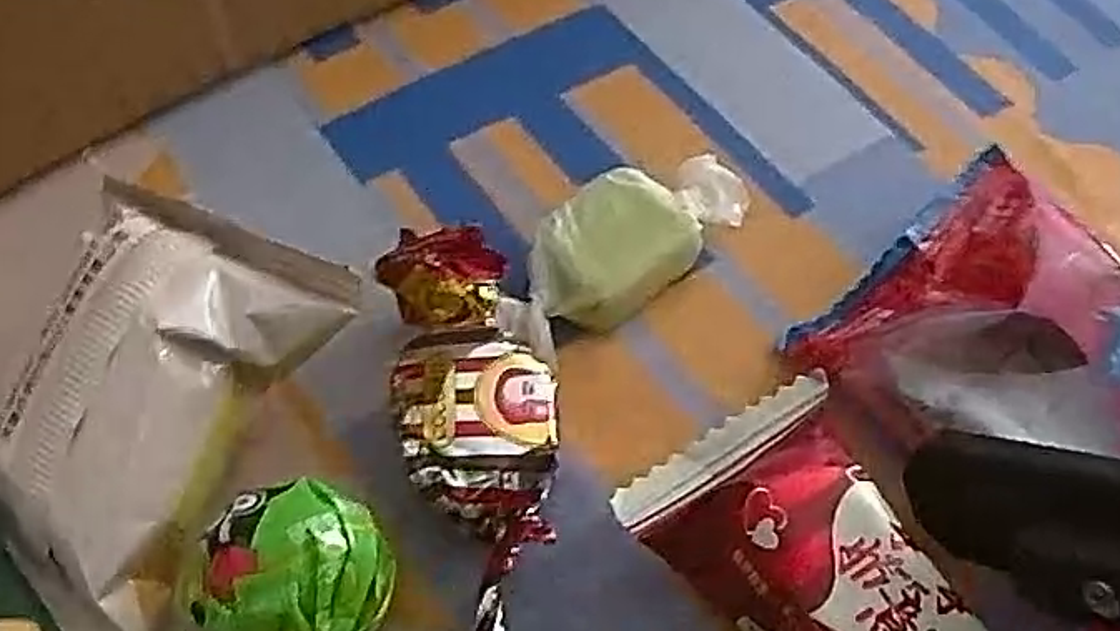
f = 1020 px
If you packed items into a bag while scanning the picture left to right, would the white pouch at (147,402) go in after the striped foil candy at (471,412)? no
Which of the striped foil candy at (471,412) or the smaller red packet at (832,610) would a wiper moving upward from the image's bottom border reach sooner? the smaller red packet
In the camera image, the striped foil candy at (471,412) is present on which side of the white pouch at (147,402): right or left? right
To make the smaller red packet at (832,610)'s bounding box enclose the pale green wrapped sweet at (616,272) as well, do you extend it on the right or left side? left
